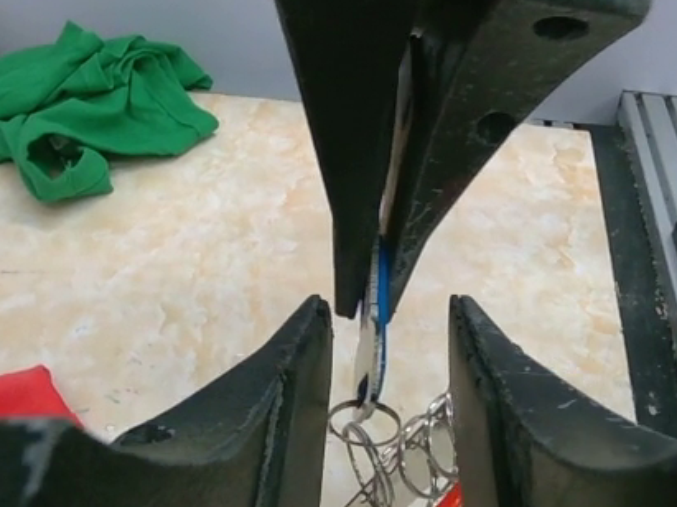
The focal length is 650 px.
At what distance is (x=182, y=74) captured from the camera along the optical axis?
2.149 ft

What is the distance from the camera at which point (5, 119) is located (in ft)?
1.92

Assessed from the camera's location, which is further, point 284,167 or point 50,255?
point 284,167

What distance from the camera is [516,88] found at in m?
0.11

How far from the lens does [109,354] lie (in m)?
0.42

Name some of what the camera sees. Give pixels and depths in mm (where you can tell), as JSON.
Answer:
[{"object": "rings", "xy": [404, 451]}, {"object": "blue key", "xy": [382, 303], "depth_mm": 150}]

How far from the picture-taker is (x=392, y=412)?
0.36 meters

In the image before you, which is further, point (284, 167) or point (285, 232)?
point (284, 167)

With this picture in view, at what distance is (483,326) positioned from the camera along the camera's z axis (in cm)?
12.0

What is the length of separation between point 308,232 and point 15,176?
26.1cm

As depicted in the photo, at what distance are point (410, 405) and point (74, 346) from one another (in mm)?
217

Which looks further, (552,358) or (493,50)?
(552,358)

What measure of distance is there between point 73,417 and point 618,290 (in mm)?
371

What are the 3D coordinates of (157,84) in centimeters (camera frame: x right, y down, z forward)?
(-17.5, -16.4, 63.1)

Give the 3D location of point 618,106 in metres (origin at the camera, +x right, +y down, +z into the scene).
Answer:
(0.297, -0.156, 0.656)

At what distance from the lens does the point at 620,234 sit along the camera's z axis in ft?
1.67

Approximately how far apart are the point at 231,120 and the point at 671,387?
1.441ft

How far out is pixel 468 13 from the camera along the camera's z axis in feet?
0.31
